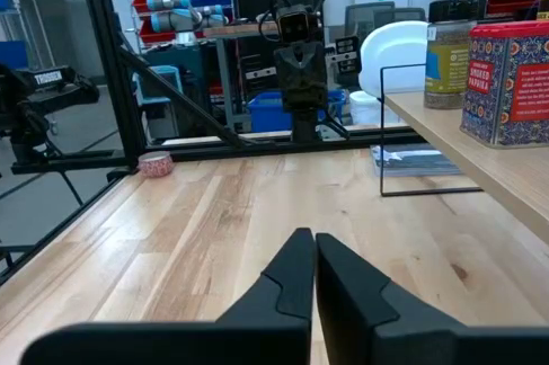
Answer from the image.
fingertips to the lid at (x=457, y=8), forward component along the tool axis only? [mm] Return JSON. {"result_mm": 284}
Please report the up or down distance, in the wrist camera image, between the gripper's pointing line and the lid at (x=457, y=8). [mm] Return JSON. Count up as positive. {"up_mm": 91}
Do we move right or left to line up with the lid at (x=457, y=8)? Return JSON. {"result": "right"}
